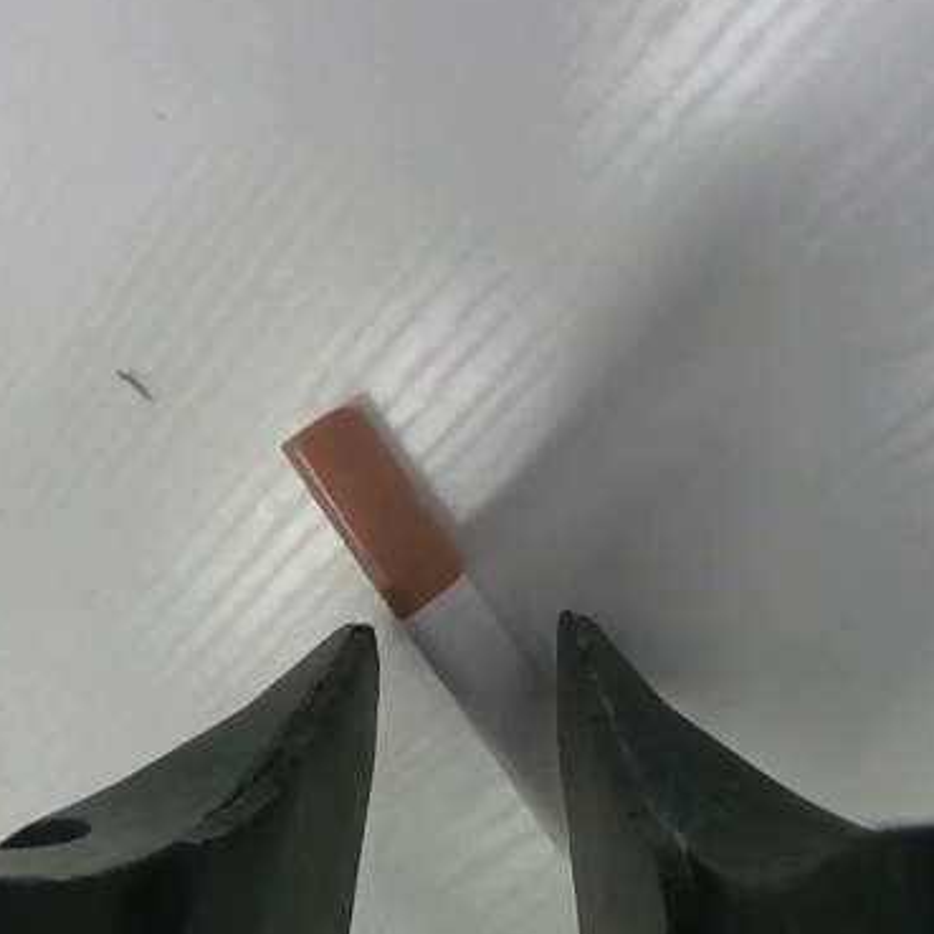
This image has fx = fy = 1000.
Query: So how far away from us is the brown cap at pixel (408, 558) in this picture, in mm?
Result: Around 144 mm.
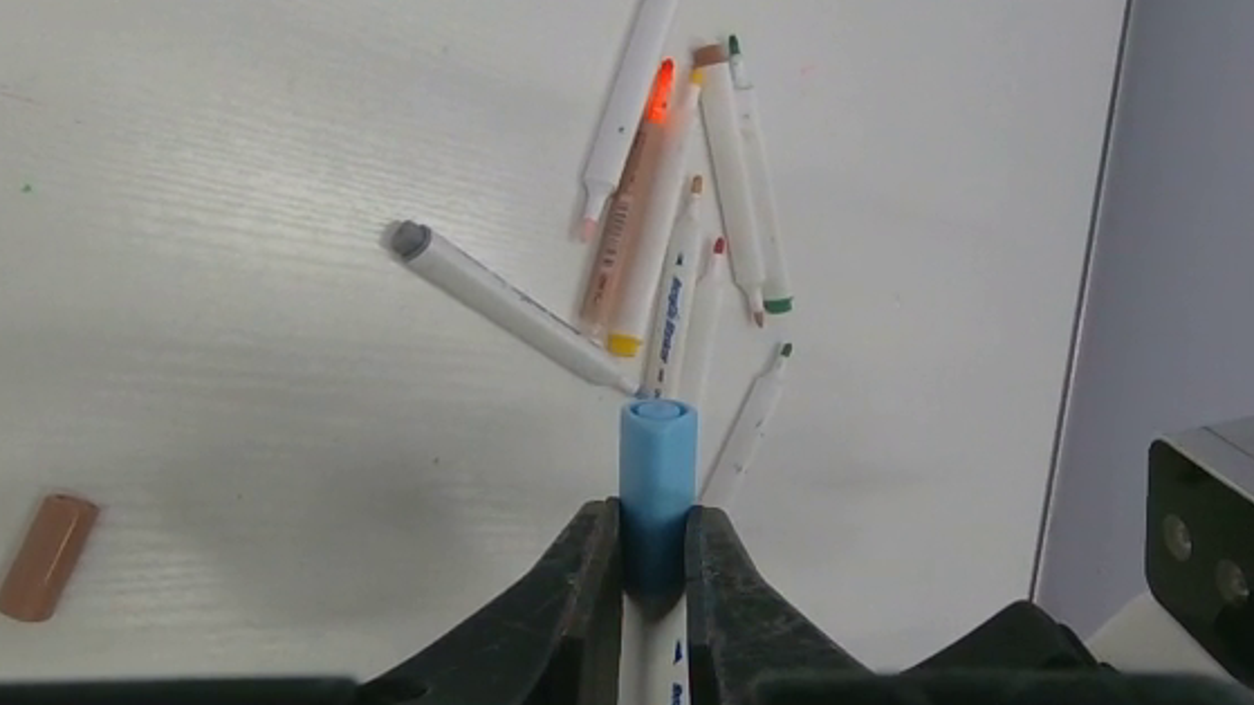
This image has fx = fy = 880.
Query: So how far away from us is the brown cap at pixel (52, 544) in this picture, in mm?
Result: Around 218 mm.
